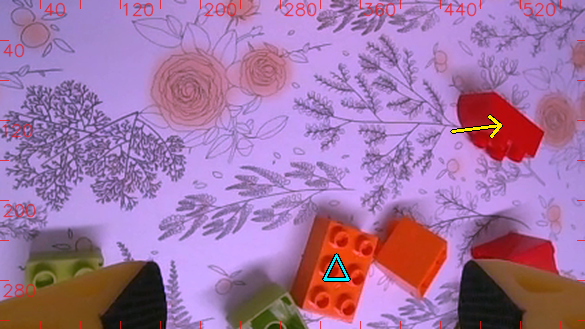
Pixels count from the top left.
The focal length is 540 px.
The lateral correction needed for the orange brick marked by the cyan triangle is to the right.
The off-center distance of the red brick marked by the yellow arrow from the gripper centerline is 11.7 centimetres right.
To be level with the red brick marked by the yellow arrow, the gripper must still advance 20.9 centimetres.
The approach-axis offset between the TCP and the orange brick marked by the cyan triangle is 14.2 centimetres.
